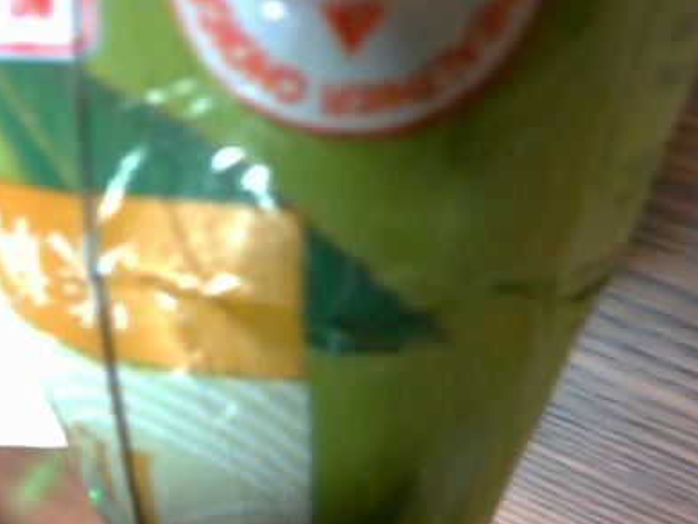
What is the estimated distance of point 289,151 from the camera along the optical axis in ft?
0.168

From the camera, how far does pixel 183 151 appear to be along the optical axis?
0.051m

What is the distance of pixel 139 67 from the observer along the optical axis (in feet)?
0.162

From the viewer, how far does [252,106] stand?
5.0cm

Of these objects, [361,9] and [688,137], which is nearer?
[361,9]

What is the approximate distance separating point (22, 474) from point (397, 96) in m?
0.237

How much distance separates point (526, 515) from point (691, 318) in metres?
0.059

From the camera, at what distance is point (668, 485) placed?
10.2cm

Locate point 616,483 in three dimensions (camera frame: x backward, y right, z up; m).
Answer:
(-0.089, 0.040, -0.033)

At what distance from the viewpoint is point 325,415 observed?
5.9 cm

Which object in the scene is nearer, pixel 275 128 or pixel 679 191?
pixel 275 128

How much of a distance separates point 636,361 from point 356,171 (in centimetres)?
6.2

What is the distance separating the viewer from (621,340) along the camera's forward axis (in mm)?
89

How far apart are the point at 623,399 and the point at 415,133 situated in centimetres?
6.6

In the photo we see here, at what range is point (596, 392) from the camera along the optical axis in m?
0.096

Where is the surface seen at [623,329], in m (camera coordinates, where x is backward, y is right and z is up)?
(-0.088, 0.040, -0.010)

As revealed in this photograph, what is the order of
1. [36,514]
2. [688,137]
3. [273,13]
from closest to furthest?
[273,13] < [688,137] < [36,514]

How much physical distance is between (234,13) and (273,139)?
0.011 m

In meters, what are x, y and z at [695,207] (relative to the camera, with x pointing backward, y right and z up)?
(-0.075, 0.042, 0.007)

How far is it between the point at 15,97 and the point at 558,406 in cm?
9.2

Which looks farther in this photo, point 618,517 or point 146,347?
point 618,517

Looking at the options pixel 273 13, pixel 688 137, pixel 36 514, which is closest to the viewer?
pixel 273 13

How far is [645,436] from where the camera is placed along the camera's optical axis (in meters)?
0.098
